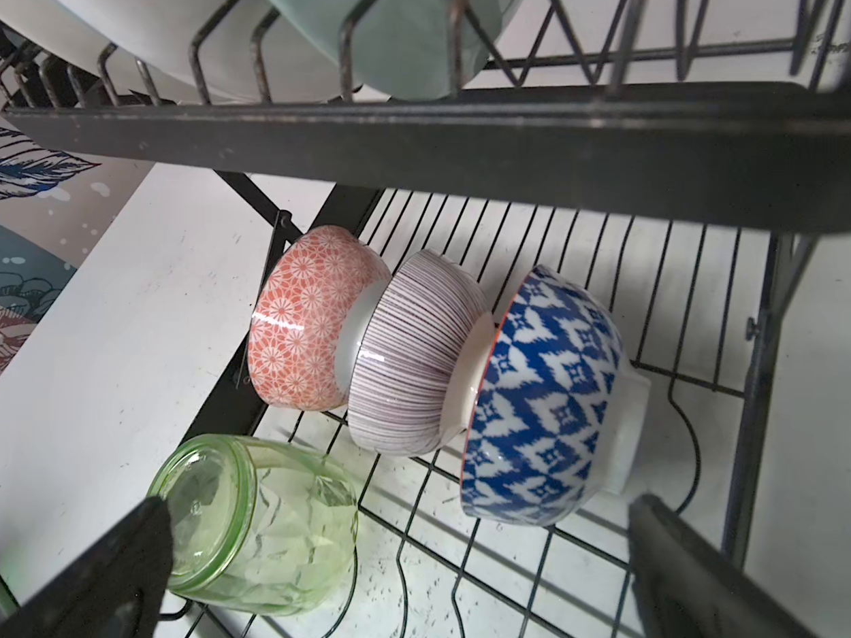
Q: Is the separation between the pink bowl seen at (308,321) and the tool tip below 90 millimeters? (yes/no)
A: no
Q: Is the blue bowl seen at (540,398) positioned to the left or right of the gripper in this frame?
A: right
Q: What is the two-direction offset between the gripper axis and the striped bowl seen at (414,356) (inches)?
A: right 0.3 inches, down 1.9 inches
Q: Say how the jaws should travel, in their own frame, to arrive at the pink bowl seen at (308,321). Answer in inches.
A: left 1.9 inches, down 2.2 inches, forward 5.8 inches
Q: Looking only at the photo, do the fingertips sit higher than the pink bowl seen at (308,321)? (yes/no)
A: no
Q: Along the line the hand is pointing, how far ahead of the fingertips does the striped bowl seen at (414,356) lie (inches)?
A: about 4.3 inches
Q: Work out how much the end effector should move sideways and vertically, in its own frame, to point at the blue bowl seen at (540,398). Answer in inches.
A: right 2.1 inches, down 1.4 inches
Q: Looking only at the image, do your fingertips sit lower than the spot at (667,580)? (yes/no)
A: no
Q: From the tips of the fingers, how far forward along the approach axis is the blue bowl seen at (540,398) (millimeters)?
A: about 70 millimeters
